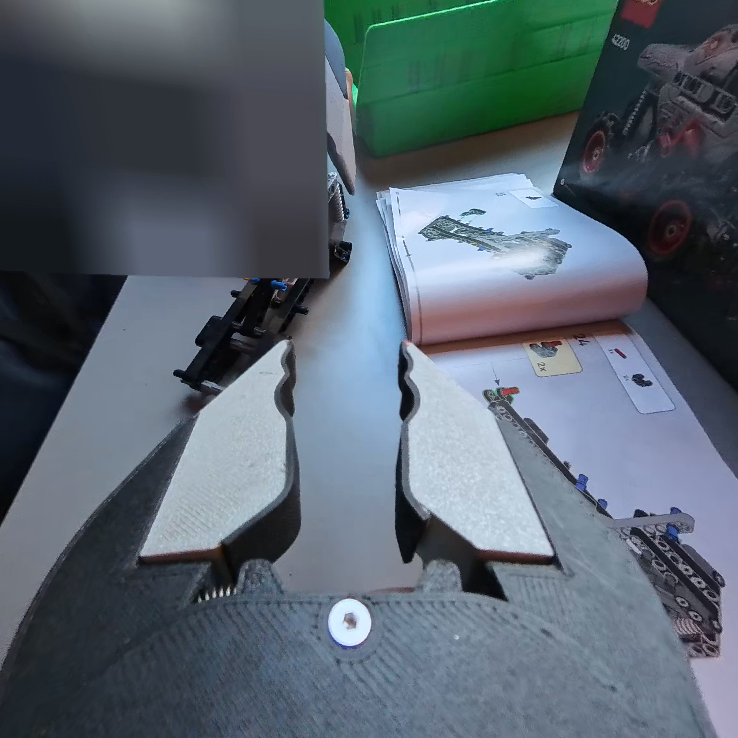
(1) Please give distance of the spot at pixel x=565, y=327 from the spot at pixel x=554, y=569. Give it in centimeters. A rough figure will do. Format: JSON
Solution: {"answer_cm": 19}
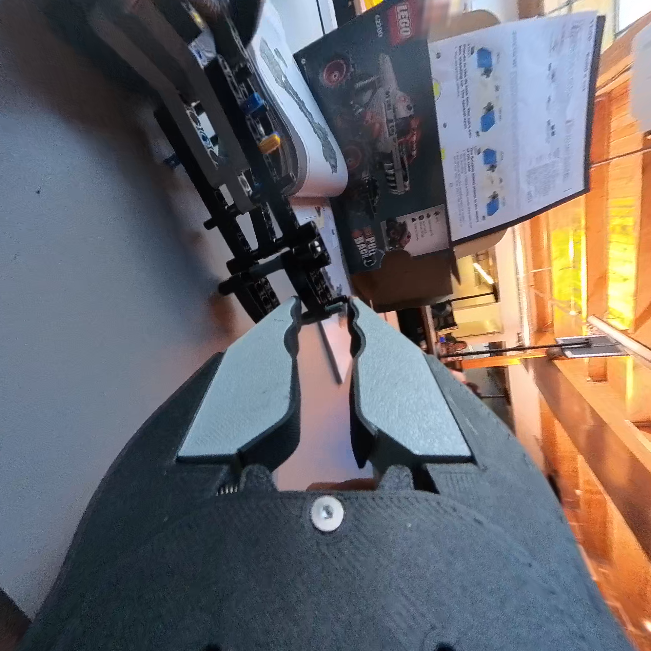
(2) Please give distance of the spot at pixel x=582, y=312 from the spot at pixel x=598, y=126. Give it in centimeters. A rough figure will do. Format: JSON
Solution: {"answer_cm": 277}
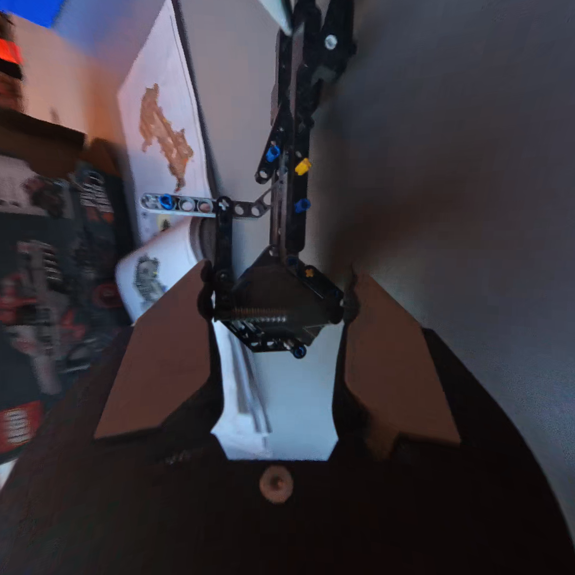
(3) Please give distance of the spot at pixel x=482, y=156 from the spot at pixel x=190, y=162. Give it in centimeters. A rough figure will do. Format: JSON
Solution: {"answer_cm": 21}
